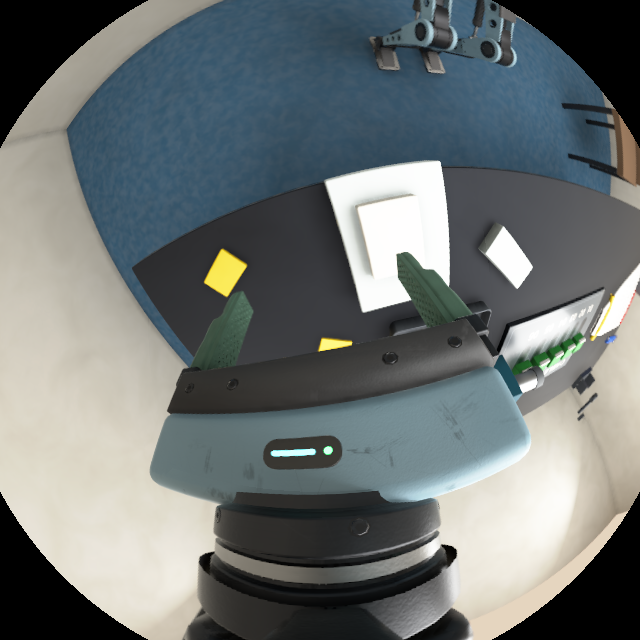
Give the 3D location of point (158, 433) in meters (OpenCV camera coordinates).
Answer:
(-1.082, 0.761, 1.046)

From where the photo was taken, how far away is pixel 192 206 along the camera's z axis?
2.695 ft

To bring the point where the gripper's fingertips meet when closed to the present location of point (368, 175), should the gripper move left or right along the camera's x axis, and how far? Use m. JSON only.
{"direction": "right", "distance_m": 0.045}

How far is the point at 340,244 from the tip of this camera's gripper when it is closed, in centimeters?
11.9

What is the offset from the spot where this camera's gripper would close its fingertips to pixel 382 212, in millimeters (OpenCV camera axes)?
(57, -72, 27)

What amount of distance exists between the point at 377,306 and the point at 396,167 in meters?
0.16

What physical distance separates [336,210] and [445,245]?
0.13 meters

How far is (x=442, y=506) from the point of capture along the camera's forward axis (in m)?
1.30

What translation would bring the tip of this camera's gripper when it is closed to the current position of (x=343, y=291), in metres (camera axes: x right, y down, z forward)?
(0.032, -0.012, 0.139)

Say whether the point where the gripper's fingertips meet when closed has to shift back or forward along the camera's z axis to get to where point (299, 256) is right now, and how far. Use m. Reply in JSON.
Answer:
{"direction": "forward", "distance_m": 0.106}

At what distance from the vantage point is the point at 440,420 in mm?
40

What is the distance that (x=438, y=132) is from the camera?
0.61 meters

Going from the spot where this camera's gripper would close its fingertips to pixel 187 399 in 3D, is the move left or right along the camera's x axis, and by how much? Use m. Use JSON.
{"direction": "left", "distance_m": 0.047}

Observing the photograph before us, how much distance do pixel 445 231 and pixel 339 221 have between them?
11.9 centimetres

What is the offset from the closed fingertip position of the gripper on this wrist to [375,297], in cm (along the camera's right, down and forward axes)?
(6.7, -0.1, 10.4)

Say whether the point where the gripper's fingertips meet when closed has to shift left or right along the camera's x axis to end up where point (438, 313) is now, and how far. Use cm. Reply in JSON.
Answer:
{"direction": "right", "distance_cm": 5.3}

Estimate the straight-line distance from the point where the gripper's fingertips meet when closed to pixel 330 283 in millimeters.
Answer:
133

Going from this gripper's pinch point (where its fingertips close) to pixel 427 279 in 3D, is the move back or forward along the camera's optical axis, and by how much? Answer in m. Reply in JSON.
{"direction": "back", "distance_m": 0.047}

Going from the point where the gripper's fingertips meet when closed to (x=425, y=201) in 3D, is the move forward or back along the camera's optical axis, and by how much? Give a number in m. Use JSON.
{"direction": "forward", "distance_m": 0.030}

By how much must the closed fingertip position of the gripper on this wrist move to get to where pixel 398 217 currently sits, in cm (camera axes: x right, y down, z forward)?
(7.4, -7.0, 3.0)
